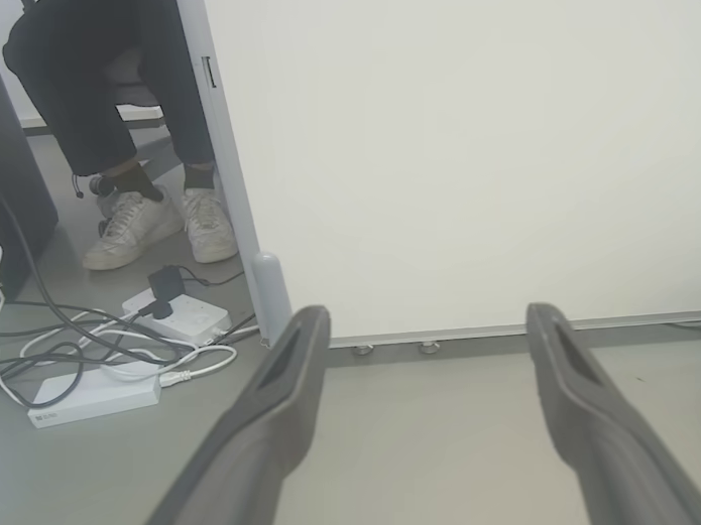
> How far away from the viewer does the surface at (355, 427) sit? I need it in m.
0.754 metres
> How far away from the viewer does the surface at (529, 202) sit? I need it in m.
0.674 metres
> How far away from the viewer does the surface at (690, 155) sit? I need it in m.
0.620 metres
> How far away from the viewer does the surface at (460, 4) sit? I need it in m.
0.563 metres
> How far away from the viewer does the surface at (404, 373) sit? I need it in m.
0.842 metres
